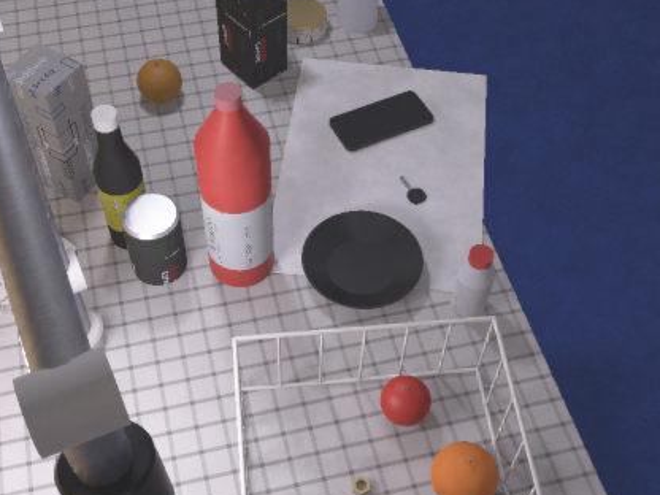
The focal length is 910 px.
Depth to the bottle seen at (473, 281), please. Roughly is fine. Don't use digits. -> One hundred thirteen centimetres
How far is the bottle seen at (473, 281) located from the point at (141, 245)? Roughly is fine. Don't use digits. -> Forty-one centimetres
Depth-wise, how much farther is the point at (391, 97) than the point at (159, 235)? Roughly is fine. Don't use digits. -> Twenty-nine centimetres
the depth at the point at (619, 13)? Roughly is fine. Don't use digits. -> Two hundred seventy-four centimetres
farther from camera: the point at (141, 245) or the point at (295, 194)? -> The point at (295, 194)
